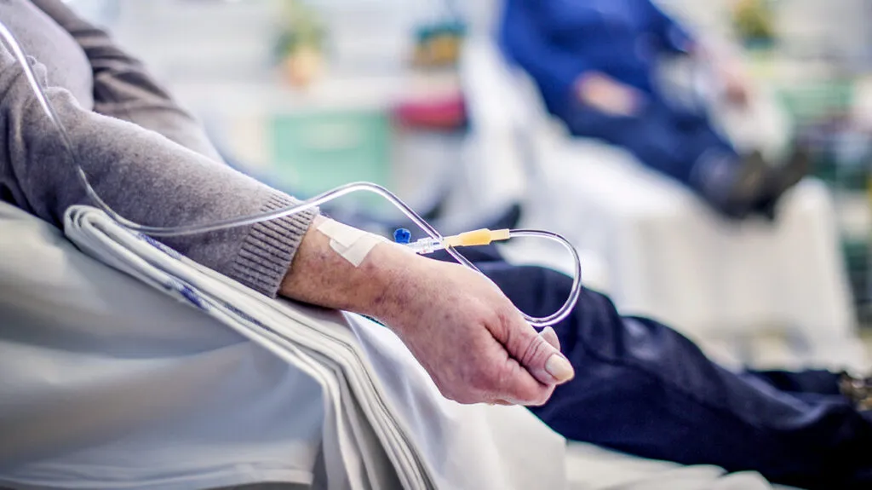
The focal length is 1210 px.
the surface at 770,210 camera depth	3.5 meters.
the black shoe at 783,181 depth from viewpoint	3.5 meters.
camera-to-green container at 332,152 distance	4.8 meters.
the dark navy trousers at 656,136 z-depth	3.8 meters.
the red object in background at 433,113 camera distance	4.8 meters.
